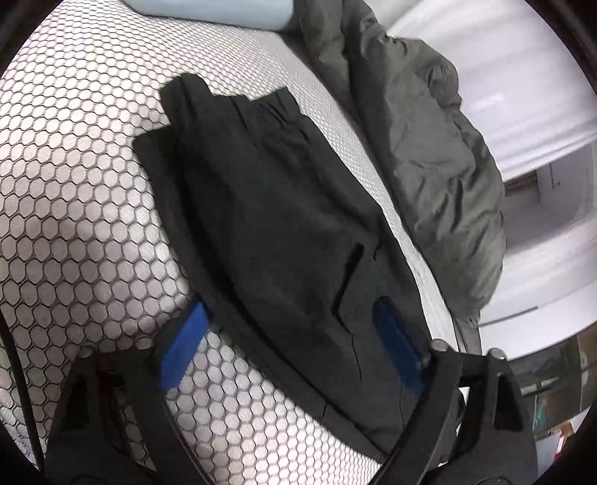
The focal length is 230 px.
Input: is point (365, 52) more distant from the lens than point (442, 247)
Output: No.
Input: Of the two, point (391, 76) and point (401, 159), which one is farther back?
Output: Point (401, 159) is the more distant one.
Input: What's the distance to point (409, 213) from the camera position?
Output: I'd estimate 20.1 inches.
